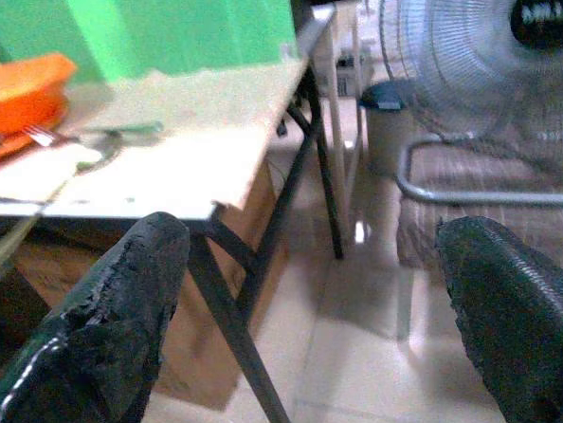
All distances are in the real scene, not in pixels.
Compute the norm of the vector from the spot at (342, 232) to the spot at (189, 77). 27.7in
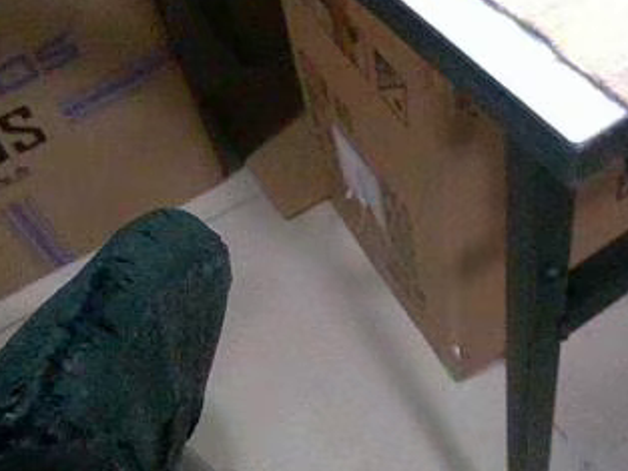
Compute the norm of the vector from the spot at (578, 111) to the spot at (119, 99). 32.1in
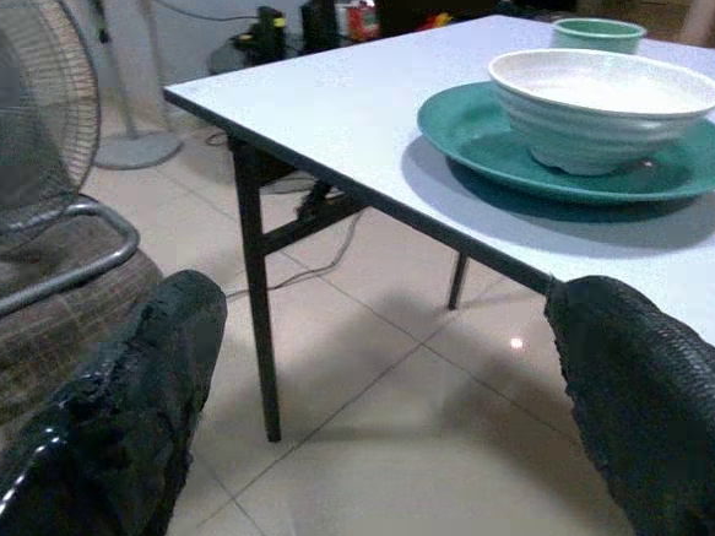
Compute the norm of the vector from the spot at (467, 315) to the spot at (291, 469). 20.7in
